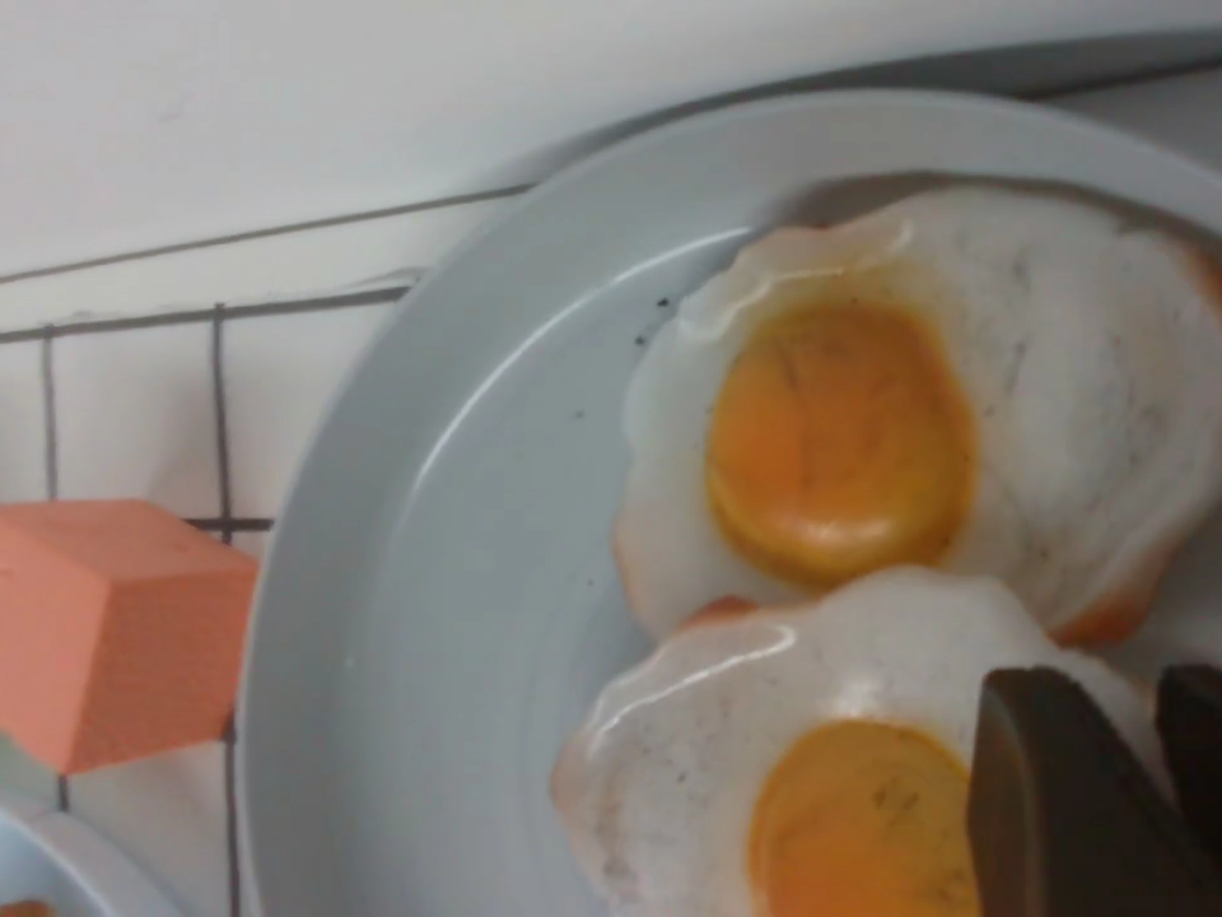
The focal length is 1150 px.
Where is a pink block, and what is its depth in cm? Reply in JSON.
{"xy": [97, 628], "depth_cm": 19.4}
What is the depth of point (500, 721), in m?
0.196
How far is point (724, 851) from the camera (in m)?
0.143
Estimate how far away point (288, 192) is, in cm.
19.3
